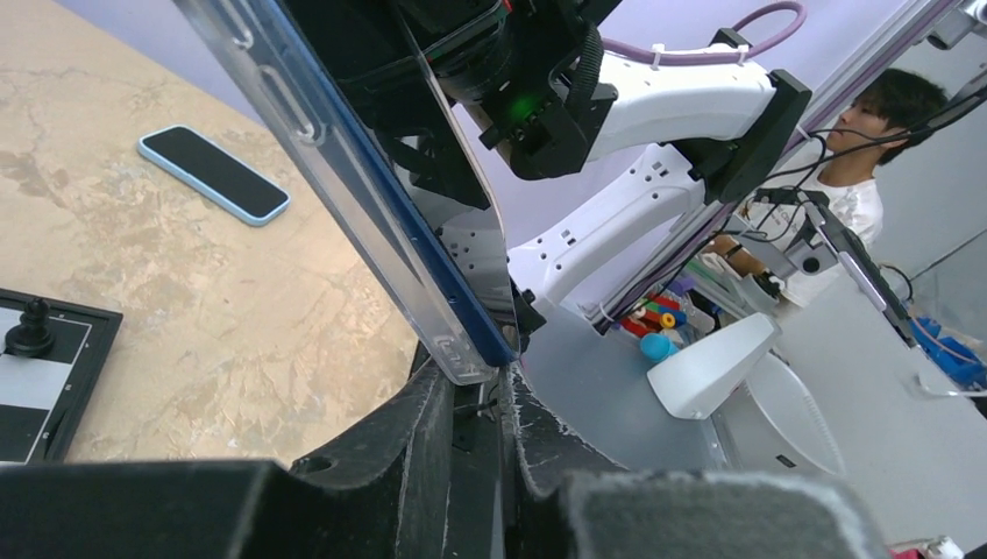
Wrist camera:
From the end effector fingertips to the black pawn it is 34.4 cm.
The chessboard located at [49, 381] lies ahead of the gripper tips, along the gripper axis, by 8.7 cm.
Aligning the TCP with the chessboard requires a shift to the left.
